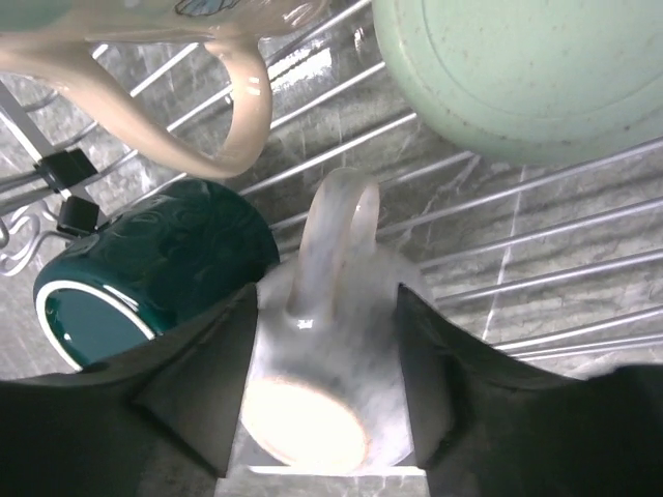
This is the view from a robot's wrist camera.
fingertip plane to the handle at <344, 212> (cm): 1.6
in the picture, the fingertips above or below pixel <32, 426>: above
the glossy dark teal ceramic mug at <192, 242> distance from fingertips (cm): 7.2
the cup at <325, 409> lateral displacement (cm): 0.1 right
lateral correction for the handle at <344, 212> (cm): 0.7 right
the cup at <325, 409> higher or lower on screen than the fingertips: lower
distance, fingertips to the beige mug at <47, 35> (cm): 10.6
